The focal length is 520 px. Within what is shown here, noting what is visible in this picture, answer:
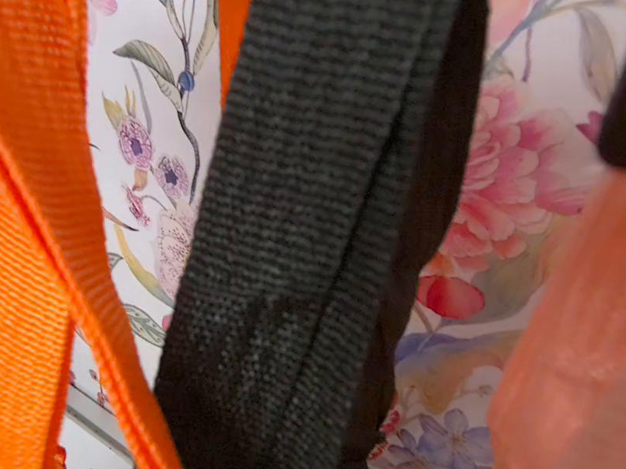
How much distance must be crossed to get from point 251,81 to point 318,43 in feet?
0.035

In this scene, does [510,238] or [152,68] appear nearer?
[510,238]

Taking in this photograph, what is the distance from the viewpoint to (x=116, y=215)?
444 millimetres

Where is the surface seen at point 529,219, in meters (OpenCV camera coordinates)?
(0.105, -0.005, 0.287)

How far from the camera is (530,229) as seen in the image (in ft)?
0.946

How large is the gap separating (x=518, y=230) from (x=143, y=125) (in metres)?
0.263

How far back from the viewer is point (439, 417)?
35.7 cm

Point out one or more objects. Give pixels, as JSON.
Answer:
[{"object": "black strap", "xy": [302, 219]}, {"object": "orange strap", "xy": [142, 415]}]

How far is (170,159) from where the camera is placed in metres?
0.392

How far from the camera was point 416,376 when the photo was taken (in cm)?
35.3

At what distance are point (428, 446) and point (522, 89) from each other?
0.732ft

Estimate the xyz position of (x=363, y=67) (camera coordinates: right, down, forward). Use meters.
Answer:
(0.006, -0.020, 0.075)

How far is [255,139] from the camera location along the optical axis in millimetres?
79

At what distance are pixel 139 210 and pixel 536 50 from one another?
29.8 cm

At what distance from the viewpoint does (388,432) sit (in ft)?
1.252

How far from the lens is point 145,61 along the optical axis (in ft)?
1.200
